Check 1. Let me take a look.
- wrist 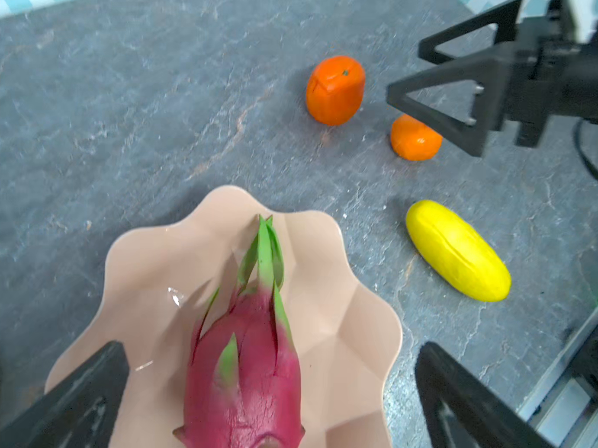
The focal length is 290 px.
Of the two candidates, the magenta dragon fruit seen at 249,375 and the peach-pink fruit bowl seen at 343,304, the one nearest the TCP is the magenta dragon fruit.
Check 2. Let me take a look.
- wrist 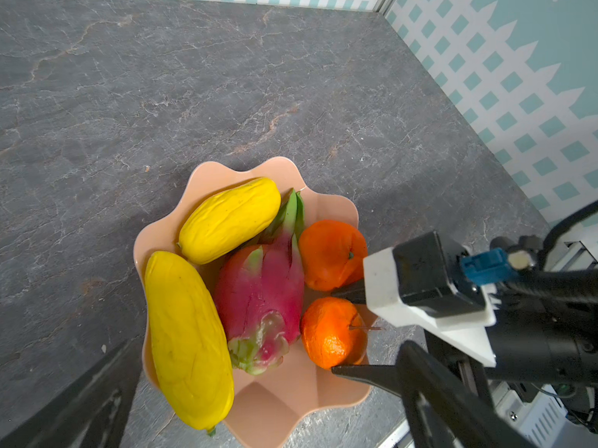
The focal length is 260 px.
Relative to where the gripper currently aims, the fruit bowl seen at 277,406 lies 0.01 metres to the right and 0.15 metres down.
